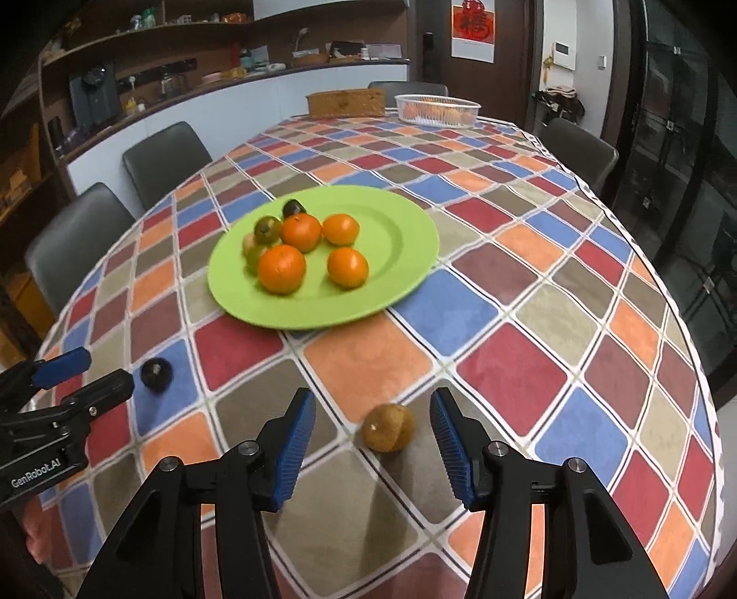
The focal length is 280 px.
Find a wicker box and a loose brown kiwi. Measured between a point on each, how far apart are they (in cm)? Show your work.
Wicker box: pixel (346, 102), depth ≈ 71.6 cm
Loose brown kiwi: pixel (388, 427), depth ≈ 13.5 cm
Gap in the image plane ≈ 74.6 cm
Depth gap = 71.6 - 13.5 = 58.1 cm
Straight-line distance = √(gap in the image plane² + depth gap²) = √(74.6² + 58.1²) = 94.6 cm
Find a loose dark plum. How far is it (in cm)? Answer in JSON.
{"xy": [157, 374], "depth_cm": 16.2}
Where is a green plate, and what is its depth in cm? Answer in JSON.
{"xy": [406, 258], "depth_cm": 23.3}
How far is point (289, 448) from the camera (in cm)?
8.1
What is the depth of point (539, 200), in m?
0.348
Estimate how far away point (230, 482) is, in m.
0.059
